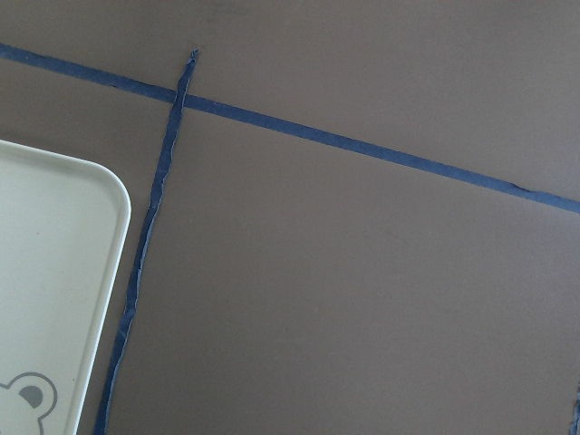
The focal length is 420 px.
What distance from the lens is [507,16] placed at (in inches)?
14.44

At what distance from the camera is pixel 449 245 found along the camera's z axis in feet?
1.175

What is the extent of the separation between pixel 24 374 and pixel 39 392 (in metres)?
0.017

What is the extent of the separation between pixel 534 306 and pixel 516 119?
6.54 inches

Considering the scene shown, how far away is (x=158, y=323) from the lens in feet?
1.040

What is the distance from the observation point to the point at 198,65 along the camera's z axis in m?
0.321

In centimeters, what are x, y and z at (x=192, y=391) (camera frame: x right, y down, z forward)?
(-7.5, 13.1, 32.2)

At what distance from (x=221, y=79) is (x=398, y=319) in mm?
240

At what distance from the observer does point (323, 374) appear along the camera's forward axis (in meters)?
0.340

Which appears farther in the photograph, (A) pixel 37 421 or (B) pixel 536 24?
(B) pixel 536 24

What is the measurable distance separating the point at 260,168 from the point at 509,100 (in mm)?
227

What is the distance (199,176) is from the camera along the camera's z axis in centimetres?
32.2

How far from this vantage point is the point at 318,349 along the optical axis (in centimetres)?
33.9

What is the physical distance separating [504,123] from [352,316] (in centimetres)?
21.3

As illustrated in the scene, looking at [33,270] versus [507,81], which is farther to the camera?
[507,81]

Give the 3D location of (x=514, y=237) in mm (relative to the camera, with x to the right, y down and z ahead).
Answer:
(196, 16, 369)

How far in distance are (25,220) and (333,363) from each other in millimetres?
254

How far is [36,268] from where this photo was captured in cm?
30.0

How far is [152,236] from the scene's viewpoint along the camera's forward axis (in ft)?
1.036

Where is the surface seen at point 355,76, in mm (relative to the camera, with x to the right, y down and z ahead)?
(53, -117, 343)

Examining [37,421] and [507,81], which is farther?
[507,81]
